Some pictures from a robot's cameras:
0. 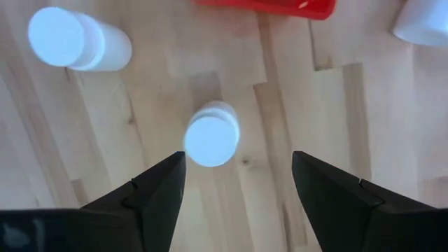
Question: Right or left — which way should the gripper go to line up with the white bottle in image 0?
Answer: left

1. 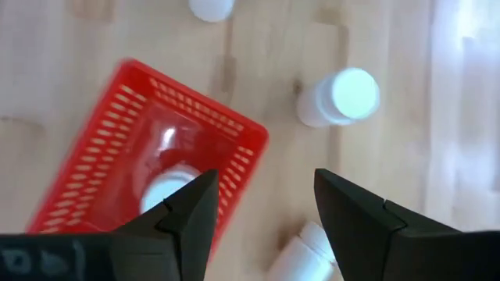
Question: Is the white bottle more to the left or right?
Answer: right

